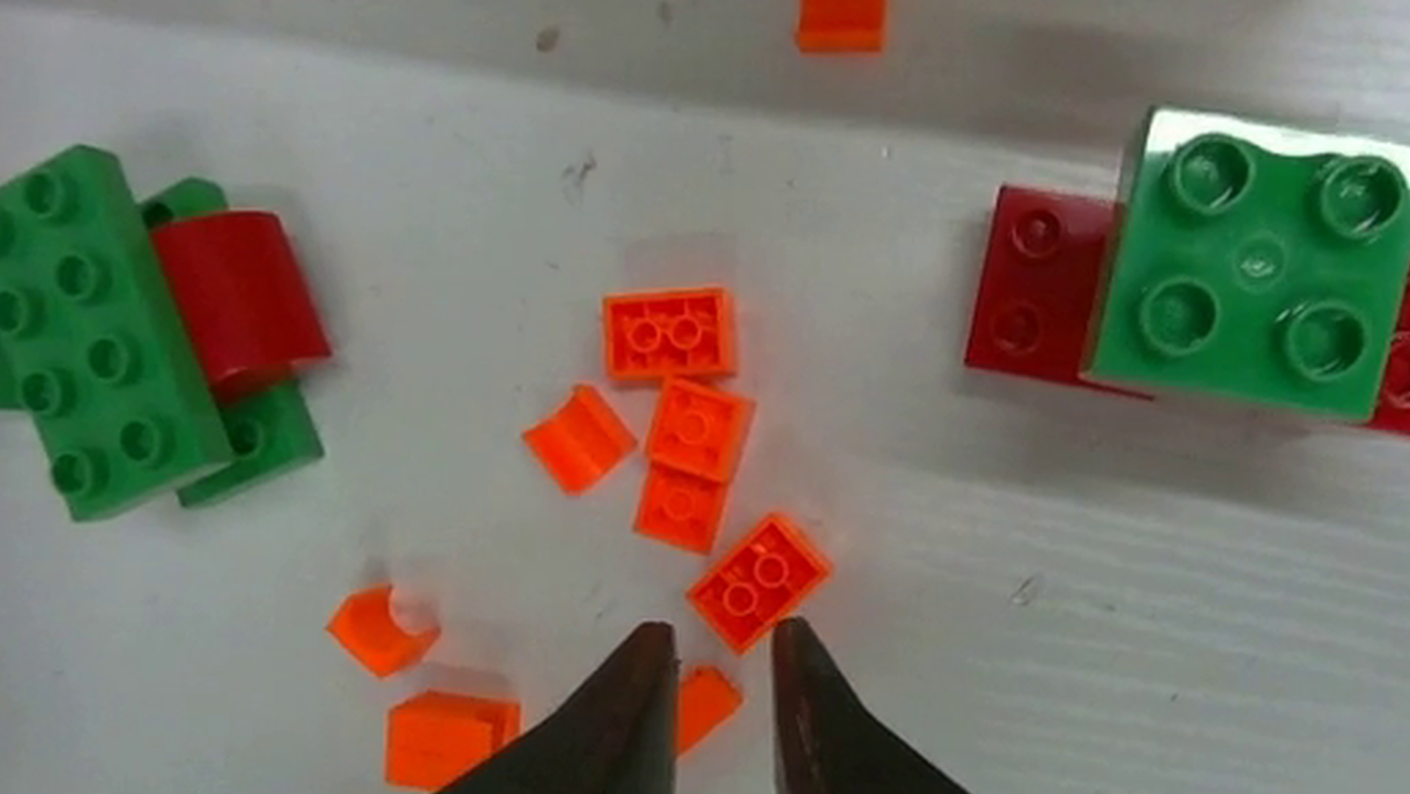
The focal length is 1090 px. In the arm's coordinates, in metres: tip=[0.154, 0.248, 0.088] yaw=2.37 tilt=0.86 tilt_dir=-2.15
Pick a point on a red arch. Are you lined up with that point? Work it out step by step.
Red arch: pixel (236, 291)
Going straight down, the gripper lands at: (802, 592)
Gap right in the picture ≈ -0.107 m
Gap up in the picture ≈ 0.059 m
Picture right, in the arm's axes = (cos(yaw), sin(yaw)) = (cos(2.37), sin(2.37)) = (-0.717, 0.697)
Picture up, in the arm's axes = (-sin(yaw), cos(yaw)) = (-0.697, -0.717)
Move = gap right × picture right + gap up × picture up = -0.107 × (-0.717, 0.697) + 0.059 × (-0.697, -0.717) = (0.036, -0.117) m
Goal = tip + move = (0.154, 0.248) + (0.036, -0.117) = (0.190, 0.131) m
Distance to move = √(0.036² + (-0.117)²) = 0.122 m
Lined up (within 0.02 m)? 0.122 ≥ 0.02, so no
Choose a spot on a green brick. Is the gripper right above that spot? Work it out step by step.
Green brick: pixel (88, 329)
Going straight down, the gripper lands at: (802, 592)
Gap right in the picture ≈ -0.126 m
Gap up in the picture ≈ 0.051 m
Picture right, in the arm's axes = (cos(yaw), sin(yaw)) = (cos(2.37), sin(2.37)) = (-0.717, 0.697)
Picture up, in the arm's axes = (-sin(yaw), cos(yaw)) = (-0.697, -0.717)
Move = gap right × picture right + gap up × picture up = -0.126 × (-0.717, 0.697) + 0.051 × (-0.697, -0.717) = (0.055, -0.124) m
Goal = tip + move = (0.154, 0.248) + (0.055, -0.124) = (0.209, 0.124) m
Distance to move = √(0.055² + (-0.124)²) = 0.136 m
Lined up (within 0.02 m)? 0.136 ≥ 0.02, so no
